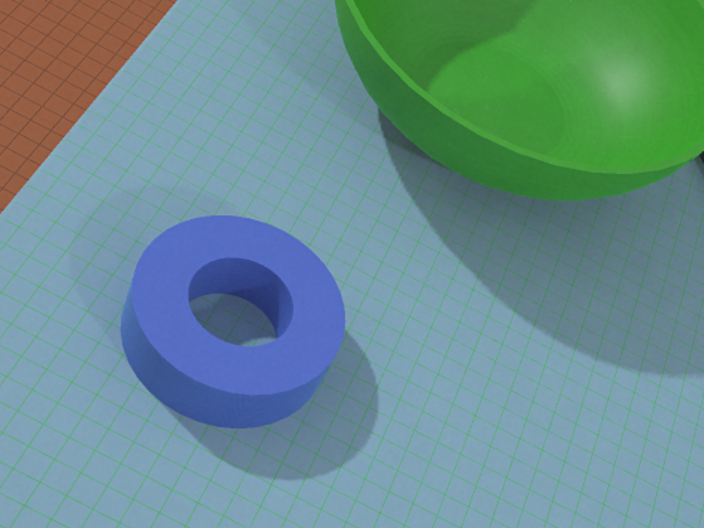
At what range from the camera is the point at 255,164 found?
0.453 meters

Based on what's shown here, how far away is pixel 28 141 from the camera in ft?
4.113

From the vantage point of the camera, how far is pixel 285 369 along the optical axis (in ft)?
1.255

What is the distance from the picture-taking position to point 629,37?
20.64 inches

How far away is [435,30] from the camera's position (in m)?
0.519

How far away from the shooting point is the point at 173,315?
15.03 inches

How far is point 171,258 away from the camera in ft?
1.292

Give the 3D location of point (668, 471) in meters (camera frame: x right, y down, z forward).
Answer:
(0.103, 0.068, 0.428)

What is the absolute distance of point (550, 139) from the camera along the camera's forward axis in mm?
503

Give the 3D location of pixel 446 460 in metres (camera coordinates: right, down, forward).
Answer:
(0.029, 0.060, 0.404)

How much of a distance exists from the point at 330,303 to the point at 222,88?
0.354ft

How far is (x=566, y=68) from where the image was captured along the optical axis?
0.529 m

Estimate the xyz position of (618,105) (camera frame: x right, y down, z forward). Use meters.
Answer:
(0.105, -0.062, 0.515)
